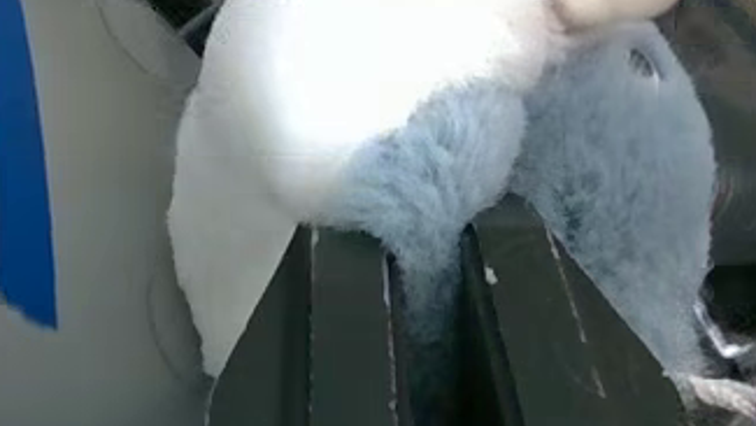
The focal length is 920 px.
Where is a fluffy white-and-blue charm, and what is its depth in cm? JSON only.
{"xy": [378, 61], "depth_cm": 9.0}
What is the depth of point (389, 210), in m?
0.082
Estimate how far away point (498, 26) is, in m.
0.095
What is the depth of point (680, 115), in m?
0.118
